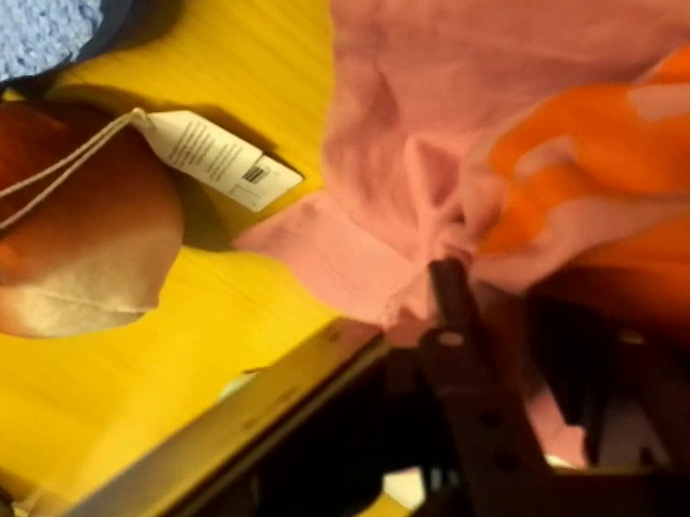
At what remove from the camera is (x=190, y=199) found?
26.8 cm

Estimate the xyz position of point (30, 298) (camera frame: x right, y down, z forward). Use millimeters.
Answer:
(-87, 11, 205)

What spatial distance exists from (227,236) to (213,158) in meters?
0.052

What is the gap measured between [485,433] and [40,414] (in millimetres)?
574

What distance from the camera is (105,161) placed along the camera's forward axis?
219 millimetres

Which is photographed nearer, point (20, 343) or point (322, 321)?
point (322, 321)

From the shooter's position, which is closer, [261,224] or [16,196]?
[16,196]

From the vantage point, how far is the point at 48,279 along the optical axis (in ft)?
0.667

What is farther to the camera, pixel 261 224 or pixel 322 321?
pixel 322 321

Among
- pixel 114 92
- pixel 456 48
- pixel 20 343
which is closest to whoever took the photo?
pixel 456 48

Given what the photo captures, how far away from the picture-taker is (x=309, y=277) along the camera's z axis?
0.263m

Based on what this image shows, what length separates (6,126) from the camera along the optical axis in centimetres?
21.0

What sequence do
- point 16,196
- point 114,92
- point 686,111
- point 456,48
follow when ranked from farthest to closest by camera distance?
point 114,92, point 16,196, point 456,48, point 686,111

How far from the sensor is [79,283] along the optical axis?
0.686ft

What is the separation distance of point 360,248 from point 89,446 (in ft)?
1.571

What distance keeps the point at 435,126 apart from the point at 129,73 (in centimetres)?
10.2

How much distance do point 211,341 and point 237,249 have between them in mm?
95

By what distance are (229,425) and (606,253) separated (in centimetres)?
7.2

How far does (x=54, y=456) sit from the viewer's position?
2.294ft

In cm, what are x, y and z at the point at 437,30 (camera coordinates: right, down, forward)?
(2.1, -5.2, 16.0)

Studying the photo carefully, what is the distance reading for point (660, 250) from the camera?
0.123m

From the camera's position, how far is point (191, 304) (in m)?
0.340

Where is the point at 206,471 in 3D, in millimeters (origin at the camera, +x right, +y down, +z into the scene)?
(-17, 27, 92)
